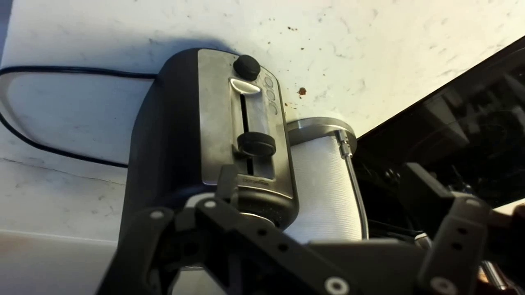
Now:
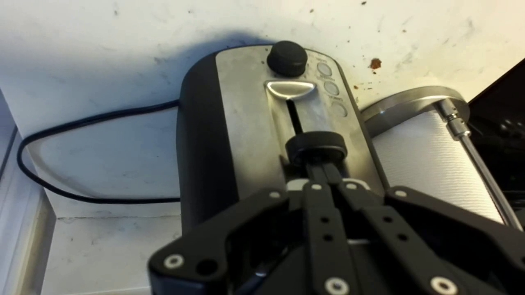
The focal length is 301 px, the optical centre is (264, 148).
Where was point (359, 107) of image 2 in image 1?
[286, 119]
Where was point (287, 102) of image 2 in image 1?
[240, 95]
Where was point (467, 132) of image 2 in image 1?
[350, 154]
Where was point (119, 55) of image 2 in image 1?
[123, 28]
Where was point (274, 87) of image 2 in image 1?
[234, 83]
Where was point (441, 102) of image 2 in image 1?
[339, 131]
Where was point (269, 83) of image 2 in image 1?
[232, 79]
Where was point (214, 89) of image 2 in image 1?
[194, 73]
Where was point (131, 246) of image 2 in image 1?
[56, 198]
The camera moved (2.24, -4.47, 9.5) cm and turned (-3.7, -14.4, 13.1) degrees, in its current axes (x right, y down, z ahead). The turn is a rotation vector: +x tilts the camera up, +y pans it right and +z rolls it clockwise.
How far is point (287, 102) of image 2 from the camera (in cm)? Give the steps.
Match in image 1: (240, 95)
Lens distortion: small
With the camera's turn undone = (240, 95) rotated by (3.7, 14.4, -13.1) degrees = (302, 73)
Parallax in y = 73 − 102 = -29 px
Pixels from centre = 73 − 148 = -75 px
Depth = (focal length × move down − pixels from centre × move ahead) / parallax = (301 × (-4.47) − (-75) × 9.5) / (-29) = (-1345.47 − (-712.5)) / (-29) = -632.97 / (-29) = 21.8 cm
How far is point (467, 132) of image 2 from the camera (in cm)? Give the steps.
Match in image 1: (350, 154)
Lens distortion: small
With the camera's turn undone = (350, 154) rotated by (3.7, 14.4, -13.1) degrees = (437, 103)
Parallax in x = 437 − 467 = -30 px
Pixels from centre = 437 − 264 = 173 px
Depth = (focal length × move right − pixels from centre × move ahead) / parallax = (301 × 2.24 − 173 × 9.5) / (-30) = (674.24 − 1643.5) / (-30) = -969.26 / (-30) = 32.3 cm
